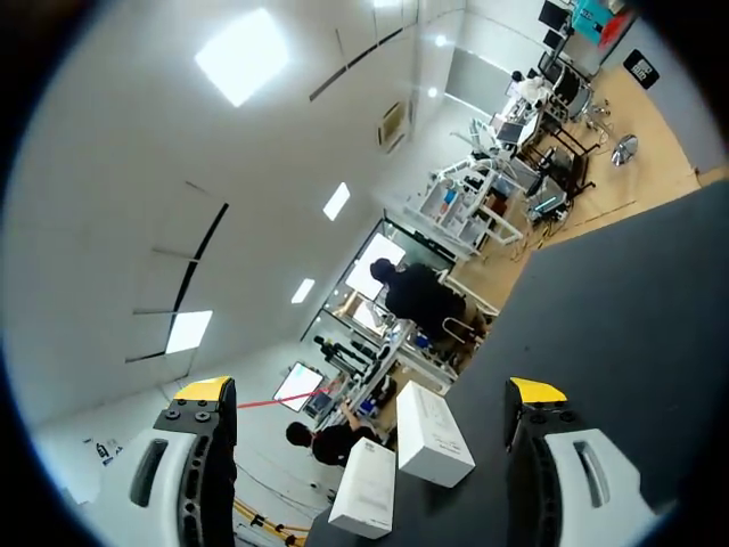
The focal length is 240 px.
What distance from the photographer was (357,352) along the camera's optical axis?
556.8 centimetres

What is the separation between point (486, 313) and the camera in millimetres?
2295

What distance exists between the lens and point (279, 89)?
1.405 metres

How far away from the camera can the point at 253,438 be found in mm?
2317

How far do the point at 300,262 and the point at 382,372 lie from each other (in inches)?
105.61

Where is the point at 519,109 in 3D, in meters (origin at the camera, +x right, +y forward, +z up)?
(3.208, 3.444, 3.632)

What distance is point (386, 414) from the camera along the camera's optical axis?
3.381m

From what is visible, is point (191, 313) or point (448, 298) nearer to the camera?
point (448, 298)

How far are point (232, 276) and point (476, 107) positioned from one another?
6.192 metres

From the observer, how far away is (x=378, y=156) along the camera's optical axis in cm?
404.6

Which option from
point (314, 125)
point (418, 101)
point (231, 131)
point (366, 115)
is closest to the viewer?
point (231, 131)

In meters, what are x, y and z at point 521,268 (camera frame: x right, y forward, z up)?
(1.612, 2.216, 0.114)

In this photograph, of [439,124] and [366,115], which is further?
[439,124]

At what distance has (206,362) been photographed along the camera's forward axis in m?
2.832

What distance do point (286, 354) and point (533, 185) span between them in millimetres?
5620

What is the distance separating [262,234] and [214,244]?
73.1 cm

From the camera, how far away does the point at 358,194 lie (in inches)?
172.84
